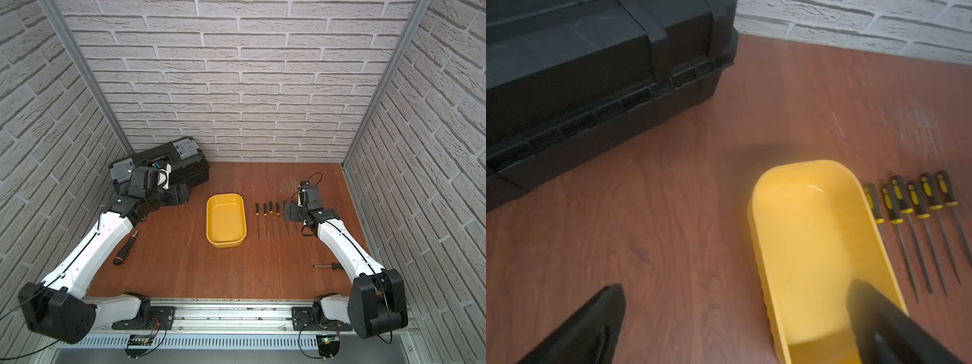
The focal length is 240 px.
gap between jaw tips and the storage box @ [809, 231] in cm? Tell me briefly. It's 29.3 cm.
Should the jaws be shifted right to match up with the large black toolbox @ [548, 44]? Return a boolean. False
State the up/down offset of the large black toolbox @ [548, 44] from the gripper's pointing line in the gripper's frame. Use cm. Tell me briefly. The large black toolbox @ [548, 44] is 7.5 cm up.
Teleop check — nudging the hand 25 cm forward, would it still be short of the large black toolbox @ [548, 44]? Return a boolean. False
